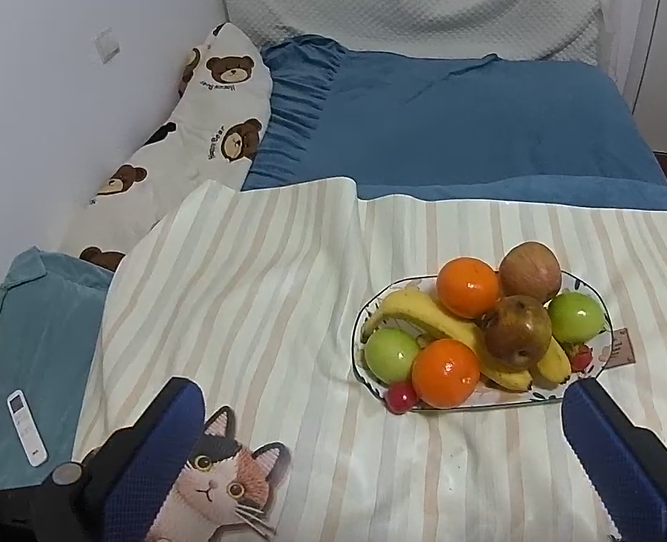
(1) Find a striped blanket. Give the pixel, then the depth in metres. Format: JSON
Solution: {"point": [307, 325], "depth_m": 0.465}
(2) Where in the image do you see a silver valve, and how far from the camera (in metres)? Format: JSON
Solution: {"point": null, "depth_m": null}
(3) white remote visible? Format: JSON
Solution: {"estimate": true}
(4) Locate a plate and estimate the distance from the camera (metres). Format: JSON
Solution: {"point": [605, 305], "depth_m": 0.413}
